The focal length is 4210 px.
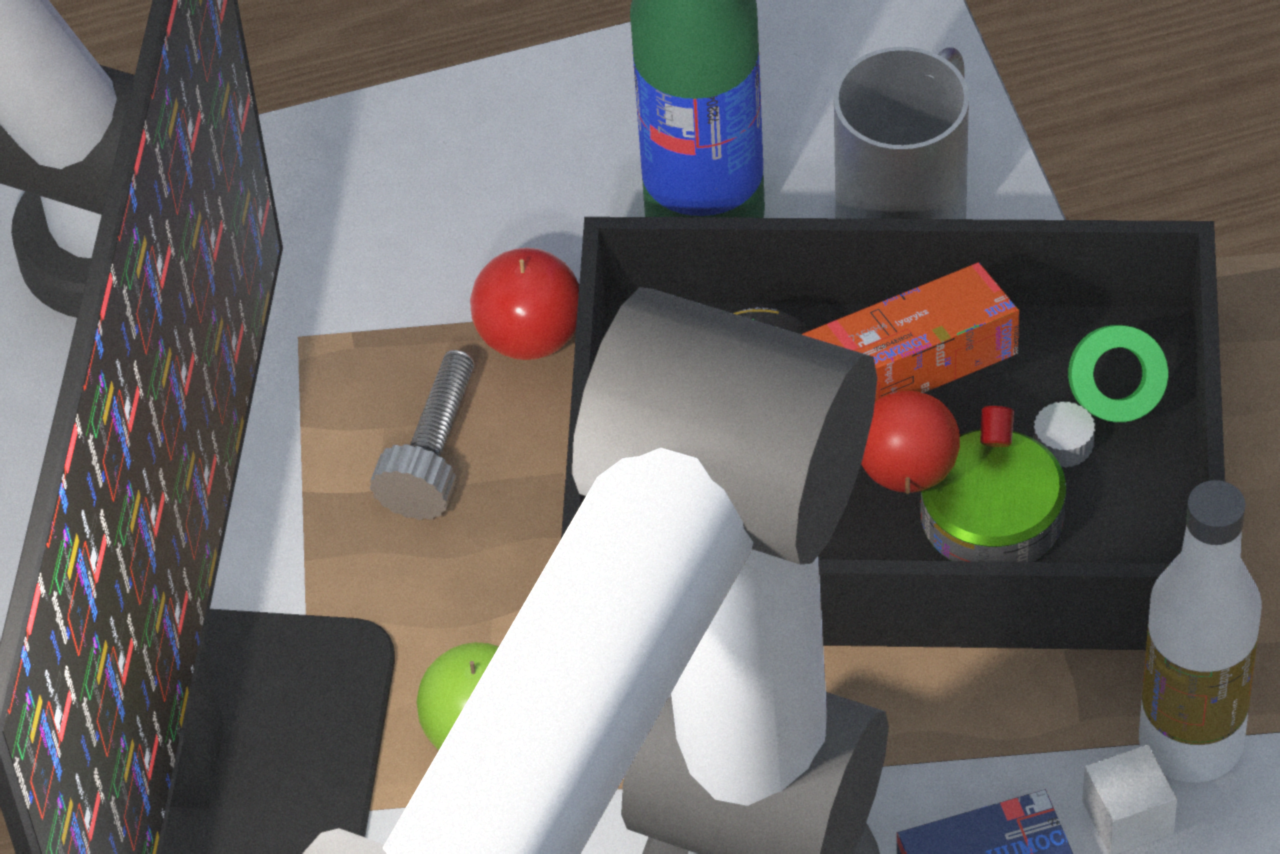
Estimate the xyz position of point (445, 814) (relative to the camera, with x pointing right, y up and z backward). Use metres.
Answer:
(-0.087, -0.173, -1.877)

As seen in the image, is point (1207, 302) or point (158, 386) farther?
point (1207, 302)

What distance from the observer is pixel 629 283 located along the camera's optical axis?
2.590 metres

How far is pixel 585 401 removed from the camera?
6.344 feet

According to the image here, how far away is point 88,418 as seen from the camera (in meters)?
2.003

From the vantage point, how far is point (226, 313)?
2.311 m

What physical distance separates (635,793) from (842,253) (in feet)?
1.554

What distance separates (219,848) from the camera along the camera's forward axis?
237.7cm

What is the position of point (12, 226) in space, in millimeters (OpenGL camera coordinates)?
(-392, 125, -2629)

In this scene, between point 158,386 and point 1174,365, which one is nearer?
point 158,386

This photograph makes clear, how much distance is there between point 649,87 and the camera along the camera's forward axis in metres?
2.519

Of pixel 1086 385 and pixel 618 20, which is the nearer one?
pixel 1086 385

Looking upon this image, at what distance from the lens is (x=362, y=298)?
2.622 metres

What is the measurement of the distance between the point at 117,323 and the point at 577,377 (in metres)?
0.483

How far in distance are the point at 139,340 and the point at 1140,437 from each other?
0.696 meters

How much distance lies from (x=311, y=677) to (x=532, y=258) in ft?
0.981

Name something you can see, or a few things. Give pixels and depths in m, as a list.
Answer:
- cap [1065, 432]: 2.509 m

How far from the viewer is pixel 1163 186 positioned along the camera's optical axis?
3.847 m
